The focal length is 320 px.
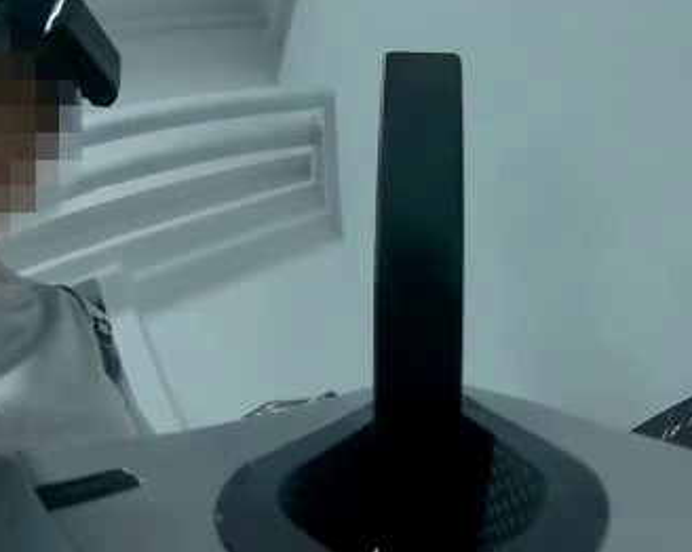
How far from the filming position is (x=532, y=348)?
77.8 cm

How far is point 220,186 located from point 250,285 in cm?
46.7

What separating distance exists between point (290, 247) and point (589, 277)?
1215 millimetres

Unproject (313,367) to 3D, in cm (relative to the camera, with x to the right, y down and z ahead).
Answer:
(-14.0, 37.7, 135.1)

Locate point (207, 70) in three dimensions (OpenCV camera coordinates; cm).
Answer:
(-83.2, -109.9, 157.1)

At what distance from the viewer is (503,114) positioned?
1.913 feet

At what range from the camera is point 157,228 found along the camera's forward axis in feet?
4.436

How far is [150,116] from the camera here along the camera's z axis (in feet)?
2.933

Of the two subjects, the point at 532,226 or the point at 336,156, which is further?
the point at 336,156

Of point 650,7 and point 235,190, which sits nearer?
point 650,7

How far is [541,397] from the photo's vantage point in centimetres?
81.9

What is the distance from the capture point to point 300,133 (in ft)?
4.336

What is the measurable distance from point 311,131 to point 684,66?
1.316 metres

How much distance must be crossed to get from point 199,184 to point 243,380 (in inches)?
32.39

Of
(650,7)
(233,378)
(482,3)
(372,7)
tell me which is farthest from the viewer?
(233,378)

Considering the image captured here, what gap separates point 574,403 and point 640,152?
2.229 ft

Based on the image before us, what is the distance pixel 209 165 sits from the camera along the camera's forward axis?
1.340m

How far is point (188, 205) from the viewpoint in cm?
141.9

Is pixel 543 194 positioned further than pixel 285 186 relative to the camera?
No

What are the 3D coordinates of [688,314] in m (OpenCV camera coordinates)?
(0.629, 0.107, 0.392)

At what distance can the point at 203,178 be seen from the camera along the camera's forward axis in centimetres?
133.1

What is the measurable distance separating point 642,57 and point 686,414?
0.644m

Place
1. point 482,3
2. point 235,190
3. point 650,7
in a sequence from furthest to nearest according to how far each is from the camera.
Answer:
point 235,190 → point 482,3 → point 650,7
